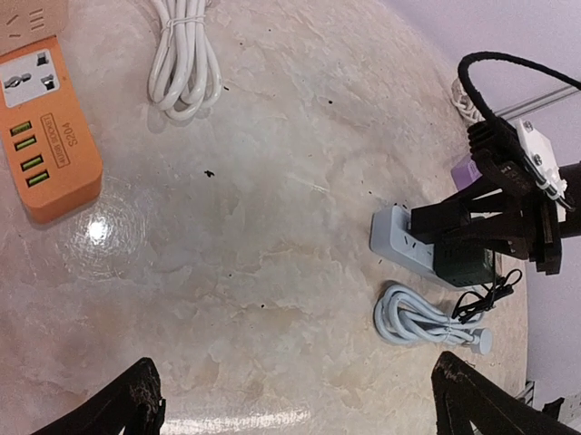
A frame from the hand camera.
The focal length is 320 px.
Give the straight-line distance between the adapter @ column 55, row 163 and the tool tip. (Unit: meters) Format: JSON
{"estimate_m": 0.150}
